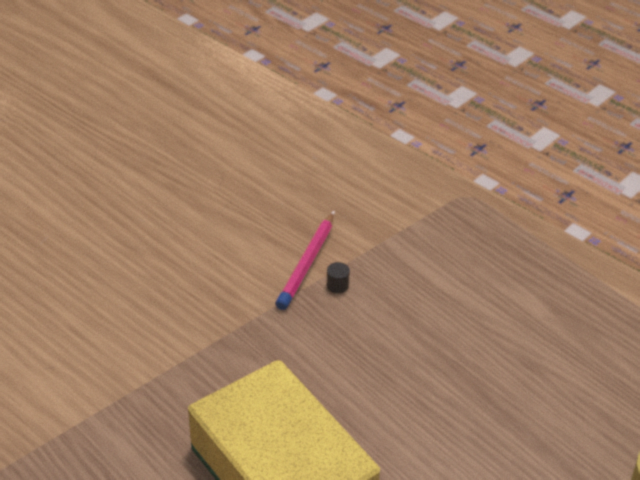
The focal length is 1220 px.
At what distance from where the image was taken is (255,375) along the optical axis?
70.9 centimetres

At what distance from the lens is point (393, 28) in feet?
8.161

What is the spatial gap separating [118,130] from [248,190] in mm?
125

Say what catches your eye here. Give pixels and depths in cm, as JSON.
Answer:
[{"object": "cap", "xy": [338, 277], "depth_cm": 80.5}]

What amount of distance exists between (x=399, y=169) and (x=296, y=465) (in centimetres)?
31.7

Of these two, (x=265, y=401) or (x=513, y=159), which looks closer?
(x=265, y=401)

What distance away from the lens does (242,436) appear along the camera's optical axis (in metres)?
0.675

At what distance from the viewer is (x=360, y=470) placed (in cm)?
66.0

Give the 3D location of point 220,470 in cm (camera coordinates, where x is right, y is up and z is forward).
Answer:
(-5.6, -12.9, 68.5)

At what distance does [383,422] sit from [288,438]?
0.267ft

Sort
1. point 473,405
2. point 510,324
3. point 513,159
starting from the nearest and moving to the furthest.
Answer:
point 473,405 → point 510,324 → point 513,159

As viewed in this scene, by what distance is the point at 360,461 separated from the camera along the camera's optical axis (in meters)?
0.664

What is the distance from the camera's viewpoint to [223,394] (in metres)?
0.697

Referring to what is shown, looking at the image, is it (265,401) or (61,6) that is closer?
(265,401)

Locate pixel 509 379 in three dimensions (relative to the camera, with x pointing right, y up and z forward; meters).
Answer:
(0.118, -0.087, 0.762)

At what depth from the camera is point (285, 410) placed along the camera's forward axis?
690 millimetres

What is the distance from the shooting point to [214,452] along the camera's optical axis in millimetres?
682

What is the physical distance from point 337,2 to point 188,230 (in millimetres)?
1771
